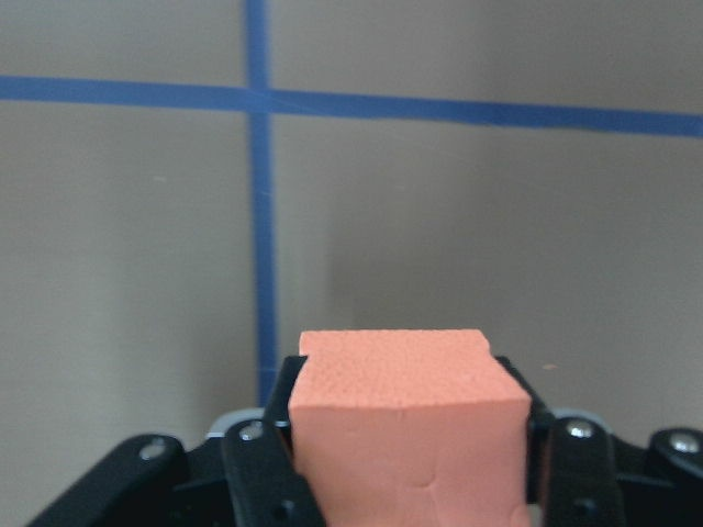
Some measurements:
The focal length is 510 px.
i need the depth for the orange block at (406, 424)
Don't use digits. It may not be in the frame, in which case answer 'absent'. five inches
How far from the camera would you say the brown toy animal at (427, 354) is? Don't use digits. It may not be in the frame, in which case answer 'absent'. absent
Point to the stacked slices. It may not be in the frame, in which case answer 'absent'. absent
